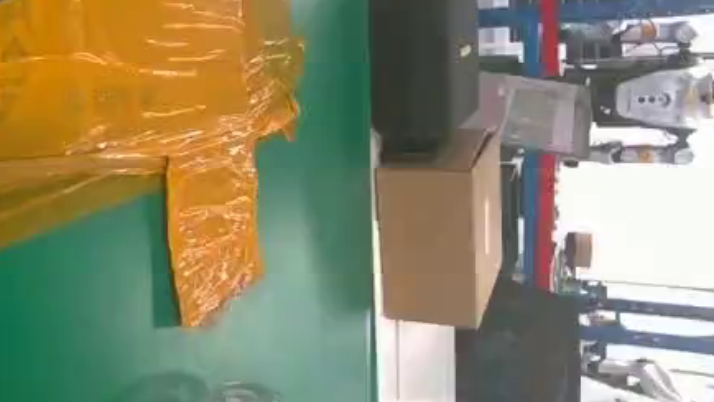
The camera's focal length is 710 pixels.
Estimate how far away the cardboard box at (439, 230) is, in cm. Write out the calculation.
Actual size ≈ 21.0 cm
Opposite edges: (439, 157), (439, 323)
Apparent size = 323 - 157 = 166 px
Depth = focal length * actual size / apparent size = 710 * 21.0 / 166 = 89.8 cm
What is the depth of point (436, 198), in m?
0.853
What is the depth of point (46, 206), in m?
0.360
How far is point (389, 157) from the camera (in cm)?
89.3
